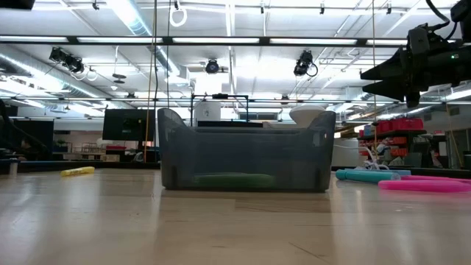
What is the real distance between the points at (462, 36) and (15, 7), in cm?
62.5
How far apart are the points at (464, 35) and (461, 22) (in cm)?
2.3
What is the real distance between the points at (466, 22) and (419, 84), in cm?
11.2
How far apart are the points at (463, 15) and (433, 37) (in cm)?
5.2
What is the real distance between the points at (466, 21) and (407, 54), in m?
0.11
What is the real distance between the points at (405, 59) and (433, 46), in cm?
6.3
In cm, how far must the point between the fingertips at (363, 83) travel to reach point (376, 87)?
3.2
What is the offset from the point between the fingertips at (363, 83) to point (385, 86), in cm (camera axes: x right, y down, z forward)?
4.5, 0.6, 0.1
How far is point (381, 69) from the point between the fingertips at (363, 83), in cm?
5.0
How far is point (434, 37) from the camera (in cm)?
41.0
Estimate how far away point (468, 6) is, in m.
0.39
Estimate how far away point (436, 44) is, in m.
0.41
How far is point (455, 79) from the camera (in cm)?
40.0
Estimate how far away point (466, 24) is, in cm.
39.4
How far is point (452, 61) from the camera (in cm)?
38.9
